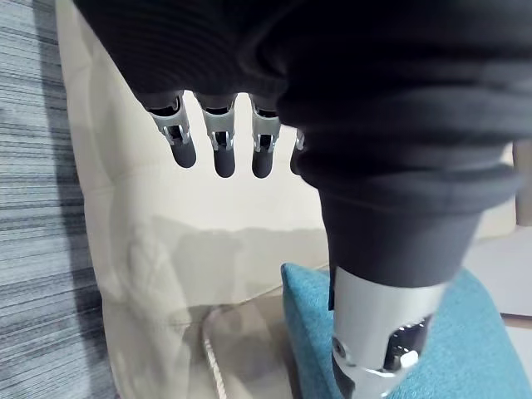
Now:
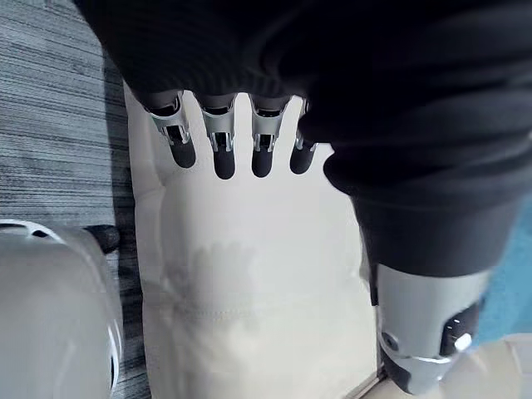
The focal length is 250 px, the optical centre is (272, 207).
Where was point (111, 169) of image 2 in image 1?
[39, 61]
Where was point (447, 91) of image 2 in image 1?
on the gripper
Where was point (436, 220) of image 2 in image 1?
on the gripper
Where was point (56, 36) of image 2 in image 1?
out of view
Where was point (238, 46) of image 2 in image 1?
on the gripper
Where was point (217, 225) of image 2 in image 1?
hidden
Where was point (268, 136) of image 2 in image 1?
on the gripper
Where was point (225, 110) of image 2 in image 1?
on the gripper
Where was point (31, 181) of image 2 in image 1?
out of view
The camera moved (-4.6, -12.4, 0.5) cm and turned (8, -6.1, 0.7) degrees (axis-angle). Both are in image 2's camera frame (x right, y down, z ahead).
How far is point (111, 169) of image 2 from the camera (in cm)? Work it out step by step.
Match in image 1: (39, 61)
Lens distortion: small
Without the rotation = (39, 61) rotated by (-8, 6.1, -0.7) degrees = (95, 116)
Parallax in y = 116 - 169 = -53 px
Pixels from centre = 116 - 207 = -91 px
Depth = (focal length * move down - pixels from centre * move ahead) / parallax = (250 * (-12.4) - (-91) * 0.5) / (-53) = (-3100 - (-45.5)) / (-53) = -3054.5 / (-53) = 57.6 cm
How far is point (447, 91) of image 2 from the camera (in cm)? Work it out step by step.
Match in image 1: it moves with the camera, so can't triangulate
Depth by eye ~ 5.0 cm
